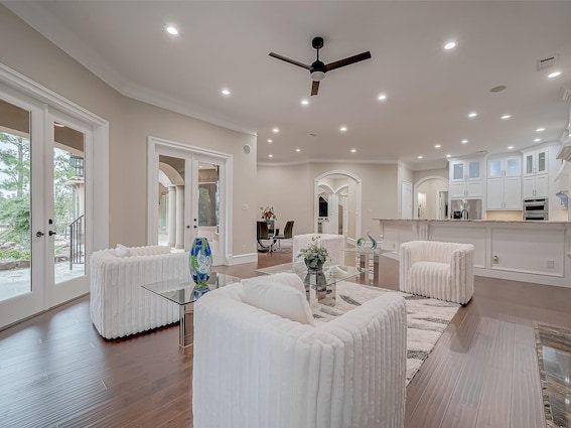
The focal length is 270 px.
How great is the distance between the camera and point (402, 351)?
4.22 ft

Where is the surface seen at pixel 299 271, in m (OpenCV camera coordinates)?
(0.19, 0.72, 3.34)

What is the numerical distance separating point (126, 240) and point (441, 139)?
7285 millimetres

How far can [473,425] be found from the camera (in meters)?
1.42

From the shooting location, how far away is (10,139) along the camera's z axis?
2.87 m

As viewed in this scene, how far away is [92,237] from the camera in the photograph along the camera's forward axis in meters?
3.85

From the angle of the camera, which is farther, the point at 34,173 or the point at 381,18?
the point at 34,173

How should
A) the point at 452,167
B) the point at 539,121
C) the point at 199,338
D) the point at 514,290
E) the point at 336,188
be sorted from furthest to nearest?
the point at 336,188
the point at 452,167
the point at 539,121
the point at 514,290
the point at 199,338

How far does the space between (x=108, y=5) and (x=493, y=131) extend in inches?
284

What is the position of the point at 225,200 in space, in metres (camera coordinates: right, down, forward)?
(-1.26, -0.27, 5.76)

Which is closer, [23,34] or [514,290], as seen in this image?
[23,34]

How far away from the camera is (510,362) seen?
1.98 metres

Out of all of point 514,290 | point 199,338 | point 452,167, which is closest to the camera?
point 199,338

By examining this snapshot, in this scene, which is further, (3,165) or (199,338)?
(3,165)

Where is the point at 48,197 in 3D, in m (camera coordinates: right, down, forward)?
(-2.69, -0.18, 3.20)

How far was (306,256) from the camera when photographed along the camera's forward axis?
310 cm

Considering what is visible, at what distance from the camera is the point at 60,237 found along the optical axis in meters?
3.43

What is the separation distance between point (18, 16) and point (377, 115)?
16.4 ft

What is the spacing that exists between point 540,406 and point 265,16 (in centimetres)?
371

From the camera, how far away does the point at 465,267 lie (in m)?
3.24

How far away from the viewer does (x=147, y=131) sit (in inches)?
179

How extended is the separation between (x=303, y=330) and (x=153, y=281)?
2.19 m

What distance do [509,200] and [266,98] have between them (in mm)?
7373
